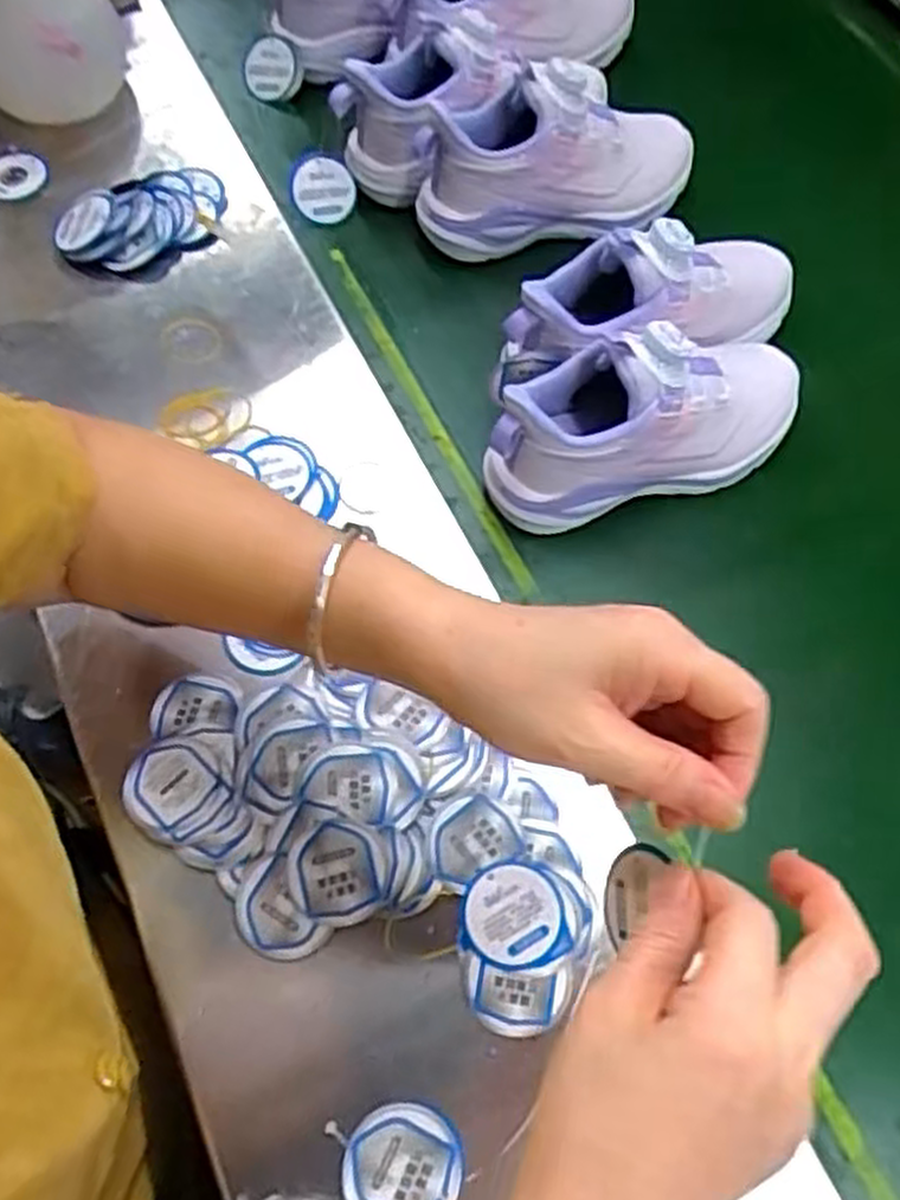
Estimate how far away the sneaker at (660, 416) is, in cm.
53.8
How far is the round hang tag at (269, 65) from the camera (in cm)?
70.1
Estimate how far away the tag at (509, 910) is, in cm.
43.4
